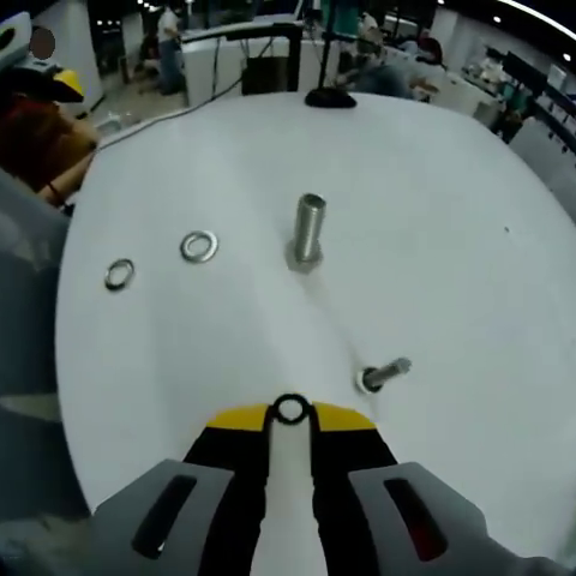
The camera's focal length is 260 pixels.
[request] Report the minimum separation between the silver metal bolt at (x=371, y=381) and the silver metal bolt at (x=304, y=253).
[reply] Approximately 4 inches.
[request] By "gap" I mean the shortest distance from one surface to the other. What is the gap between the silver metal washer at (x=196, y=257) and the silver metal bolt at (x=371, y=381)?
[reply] Approximately 6 inches.
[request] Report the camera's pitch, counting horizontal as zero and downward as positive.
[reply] Approximately 61°.
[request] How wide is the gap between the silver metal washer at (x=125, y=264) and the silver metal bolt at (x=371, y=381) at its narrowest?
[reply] Approximately 8 inches.
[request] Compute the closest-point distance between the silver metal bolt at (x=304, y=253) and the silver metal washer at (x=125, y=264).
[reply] Approximately 5 inches.
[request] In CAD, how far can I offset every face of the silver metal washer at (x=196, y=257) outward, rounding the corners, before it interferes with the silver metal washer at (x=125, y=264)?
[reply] Approximately 2 inches.
